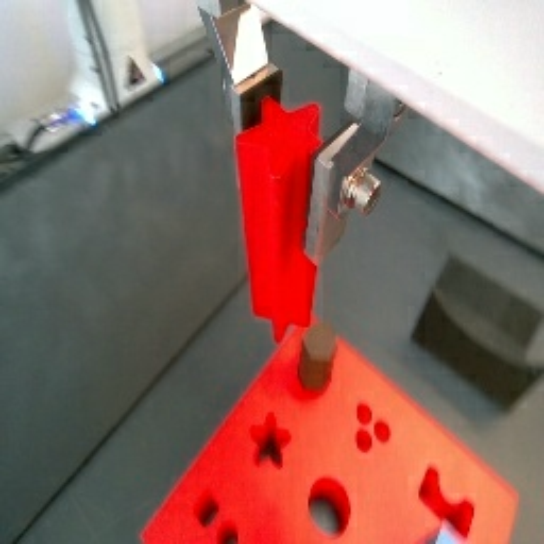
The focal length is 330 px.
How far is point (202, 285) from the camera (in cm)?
43.1
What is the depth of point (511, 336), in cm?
41.5
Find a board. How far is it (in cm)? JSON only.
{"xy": [213, 494], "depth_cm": 28.9}
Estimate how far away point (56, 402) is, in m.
0.333
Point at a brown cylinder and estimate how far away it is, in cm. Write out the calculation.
Position in the image: (315, 362)
Edges: (300, 354), (331, 359)
Size in pixels = √((331 - 300)² + (359 - 354)²) = 31 px
Physical size ≈ 2.9 cm
Distance = focal length · physical size / size in pixels = 330 · 2.9 / 31 = 30.9 cm
